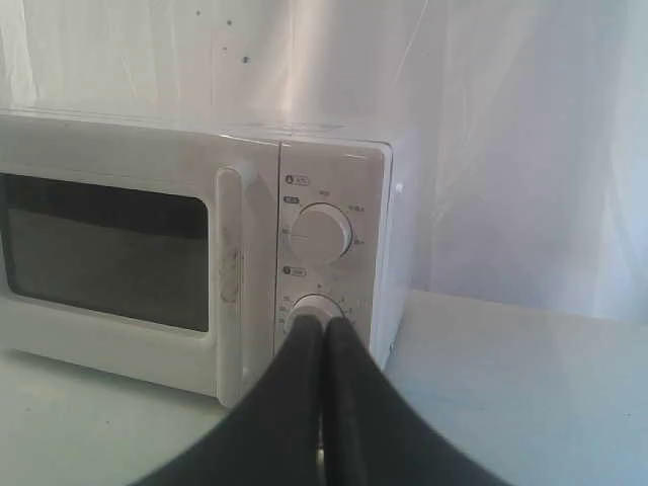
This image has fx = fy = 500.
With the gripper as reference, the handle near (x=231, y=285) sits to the left.
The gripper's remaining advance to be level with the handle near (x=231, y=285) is 9.5 in.
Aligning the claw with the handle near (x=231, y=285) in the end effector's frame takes 2.6 in left and 4.2 in down.
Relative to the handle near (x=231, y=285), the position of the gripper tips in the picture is lower.
